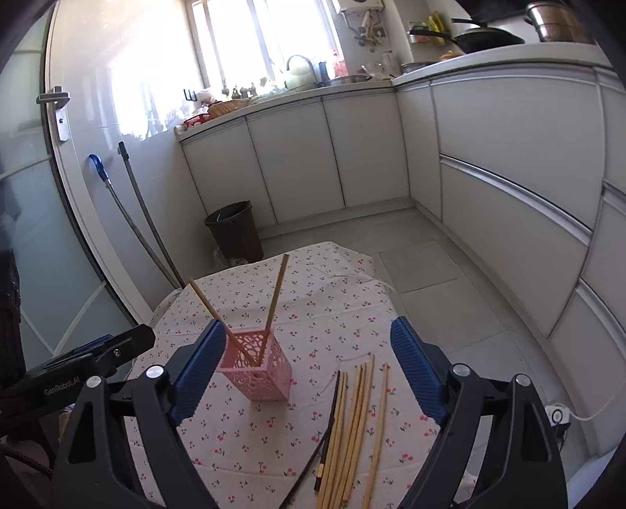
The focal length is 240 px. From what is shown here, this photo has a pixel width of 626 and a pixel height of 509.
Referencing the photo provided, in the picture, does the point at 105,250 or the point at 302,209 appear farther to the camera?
the point at 302,209

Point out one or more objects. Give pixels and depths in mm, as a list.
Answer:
- dark bin (234,231): 1099 mm
- cherry-print tablecloth (333,309): 479 mm
- pink perforated holder (259,370): 274 mm

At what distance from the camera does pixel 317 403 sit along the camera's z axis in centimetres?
31.5

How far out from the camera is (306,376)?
36.0 cm

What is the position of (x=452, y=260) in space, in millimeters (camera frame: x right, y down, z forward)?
(600, 6, 887)

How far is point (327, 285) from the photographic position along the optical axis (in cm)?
53.5

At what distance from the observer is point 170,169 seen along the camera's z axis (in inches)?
39.35

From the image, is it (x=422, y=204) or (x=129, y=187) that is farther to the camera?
(x=422, y=204)

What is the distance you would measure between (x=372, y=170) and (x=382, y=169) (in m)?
0.058

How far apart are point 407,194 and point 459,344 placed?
979mm

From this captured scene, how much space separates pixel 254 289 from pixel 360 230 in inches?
33.10

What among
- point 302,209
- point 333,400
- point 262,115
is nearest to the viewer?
point 333,400

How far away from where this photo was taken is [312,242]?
1.298 metres

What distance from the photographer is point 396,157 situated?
3.903 ft

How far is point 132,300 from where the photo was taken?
1.748 feet

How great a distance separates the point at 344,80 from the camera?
1106mm

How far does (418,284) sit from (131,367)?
0.962m

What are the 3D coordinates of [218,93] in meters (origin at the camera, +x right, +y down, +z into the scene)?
(-0.694, -1.268, 1.433)
